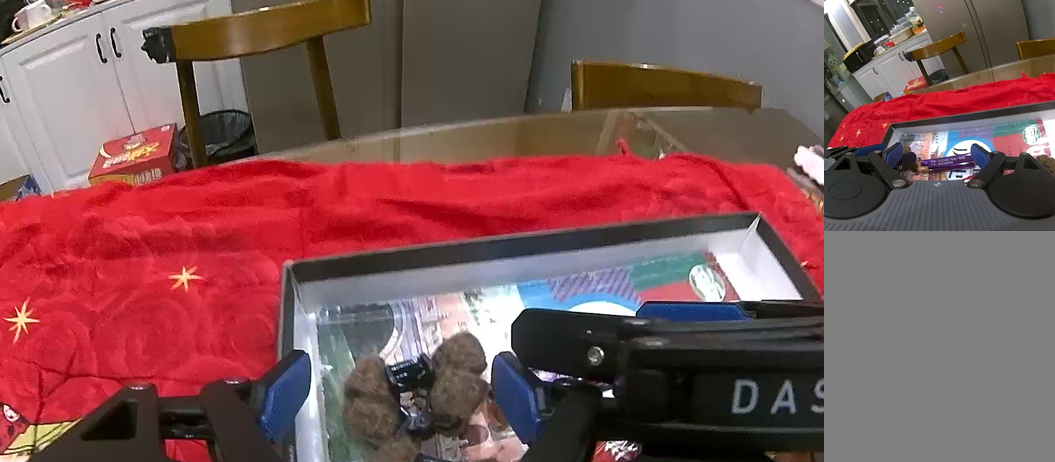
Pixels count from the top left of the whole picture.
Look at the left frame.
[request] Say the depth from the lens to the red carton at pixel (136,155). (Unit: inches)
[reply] 49.7 inches
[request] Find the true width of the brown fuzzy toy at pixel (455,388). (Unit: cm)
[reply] 1.8 centimetres
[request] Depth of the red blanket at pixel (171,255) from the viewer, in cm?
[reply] 24.9 centimetres
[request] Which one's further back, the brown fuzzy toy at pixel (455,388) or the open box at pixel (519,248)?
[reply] the open box
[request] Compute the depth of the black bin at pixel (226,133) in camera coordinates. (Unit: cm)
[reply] 132.6 centimetres
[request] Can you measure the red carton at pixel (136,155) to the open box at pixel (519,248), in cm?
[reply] 147.0 centimetres
